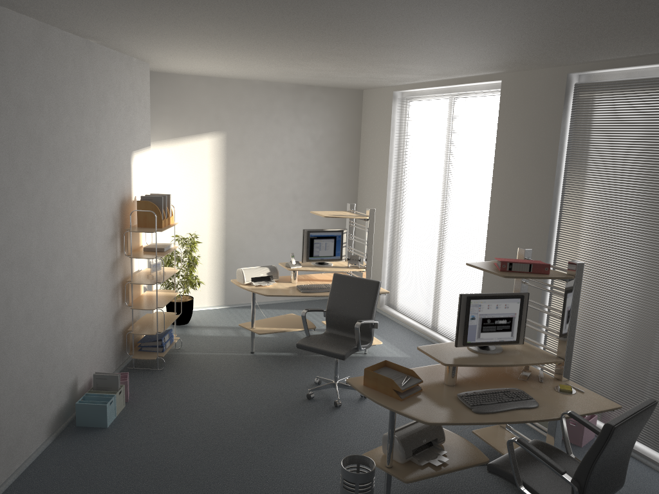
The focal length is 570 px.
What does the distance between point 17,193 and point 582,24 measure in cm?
358

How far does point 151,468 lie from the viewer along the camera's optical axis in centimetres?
395

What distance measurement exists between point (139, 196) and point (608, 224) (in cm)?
442

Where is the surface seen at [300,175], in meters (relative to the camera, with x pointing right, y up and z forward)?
(-0.39, 0.98, 7.83)

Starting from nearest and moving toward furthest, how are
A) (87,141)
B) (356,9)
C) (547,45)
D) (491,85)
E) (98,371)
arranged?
1. (356,9)
2. (547,45)
3. (87,141)
4. (98,371)
5. (491,85)

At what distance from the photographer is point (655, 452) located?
4361 millimetres

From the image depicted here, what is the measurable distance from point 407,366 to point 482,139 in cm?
253

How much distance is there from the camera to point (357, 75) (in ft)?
20.5

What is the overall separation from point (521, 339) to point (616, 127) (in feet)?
6.24

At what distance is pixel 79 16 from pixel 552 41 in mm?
3057

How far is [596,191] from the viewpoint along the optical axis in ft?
15.4

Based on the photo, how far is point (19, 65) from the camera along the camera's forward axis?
3.64 meters

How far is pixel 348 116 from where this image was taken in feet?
26.2

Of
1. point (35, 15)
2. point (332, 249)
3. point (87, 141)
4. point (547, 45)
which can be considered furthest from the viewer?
point (332, 249)

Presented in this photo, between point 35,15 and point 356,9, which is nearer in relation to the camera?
point 356,9

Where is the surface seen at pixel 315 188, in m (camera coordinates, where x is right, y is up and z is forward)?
(-0.20, 0.81, 7.96)

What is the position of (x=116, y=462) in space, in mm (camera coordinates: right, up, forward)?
(-1491, -1514, 4002)

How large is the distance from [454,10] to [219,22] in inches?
58.4

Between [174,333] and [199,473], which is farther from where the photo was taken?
[174,333]

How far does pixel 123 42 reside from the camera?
463cm

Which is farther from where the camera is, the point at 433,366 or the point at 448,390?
the point at 433,366

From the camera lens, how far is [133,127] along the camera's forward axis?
5.64m

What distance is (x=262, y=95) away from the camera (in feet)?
24.3
